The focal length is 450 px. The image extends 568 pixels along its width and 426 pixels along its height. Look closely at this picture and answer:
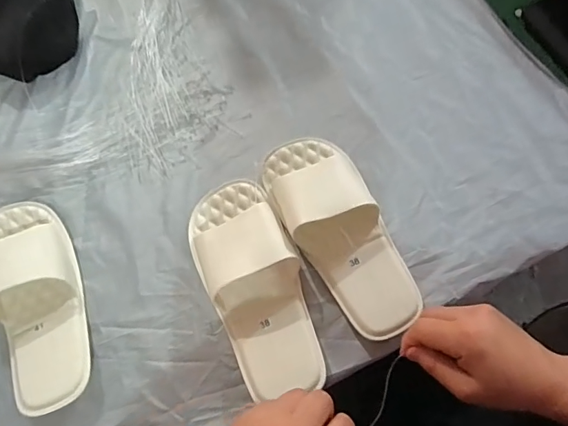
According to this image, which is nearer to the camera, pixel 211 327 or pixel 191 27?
pixel 211 327

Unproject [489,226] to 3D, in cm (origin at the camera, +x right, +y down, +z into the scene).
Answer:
(22.2, 1.5, 48.1)

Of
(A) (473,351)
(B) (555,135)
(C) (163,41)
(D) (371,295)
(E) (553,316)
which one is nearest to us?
(A) (473,351)

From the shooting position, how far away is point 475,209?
48.8cm

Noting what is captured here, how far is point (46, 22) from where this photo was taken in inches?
22.97

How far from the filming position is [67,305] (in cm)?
48.9

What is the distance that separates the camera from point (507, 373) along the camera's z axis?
33.3 cm

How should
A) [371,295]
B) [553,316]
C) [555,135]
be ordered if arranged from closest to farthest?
1. [371,295]
2. [555,135]
3. [553,316]

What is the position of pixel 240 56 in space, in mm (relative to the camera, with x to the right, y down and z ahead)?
(-56, -204, 584)

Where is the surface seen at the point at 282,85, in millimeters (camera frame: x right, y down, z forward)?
(-1, -161, 562)

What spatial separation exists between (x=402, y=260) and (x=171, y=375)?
0.875 feet

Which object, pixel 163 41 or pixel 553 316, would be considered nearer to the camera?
pixel 163 41

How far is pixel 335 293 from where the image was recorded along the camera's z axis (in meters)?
0.463

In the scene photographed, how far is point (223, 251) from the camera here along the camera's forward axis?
45.8 cm

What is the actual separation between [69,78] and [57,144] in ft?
0.313

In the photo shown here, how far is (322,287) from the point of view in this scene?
47.7 cm

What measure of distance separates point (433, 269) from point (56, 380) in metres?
0.398

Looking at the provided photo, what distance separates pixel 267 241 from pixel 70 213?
24.5 cm

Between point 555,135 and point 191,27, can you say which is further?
point 191,27

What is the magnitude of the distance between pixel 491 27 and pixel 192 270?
47.6cm

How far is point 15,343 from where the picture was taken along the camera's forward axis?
1.556ft

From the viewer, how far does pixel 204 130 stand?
1.813 ft

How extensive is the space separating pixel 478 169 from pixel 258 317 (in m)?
0.298
